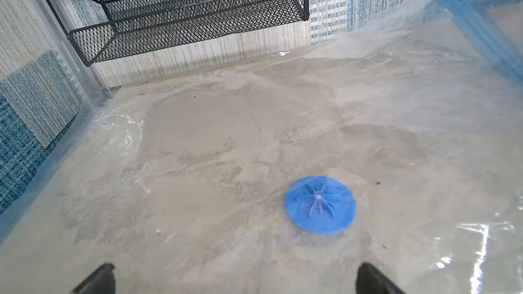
For the next grasp on the round blue valve, shift left or shift right?
=> right
Forward distance along the gripper's pointing direction, fingertips to the round blue valve? [cm] Leave out the unit.
=> 8.3
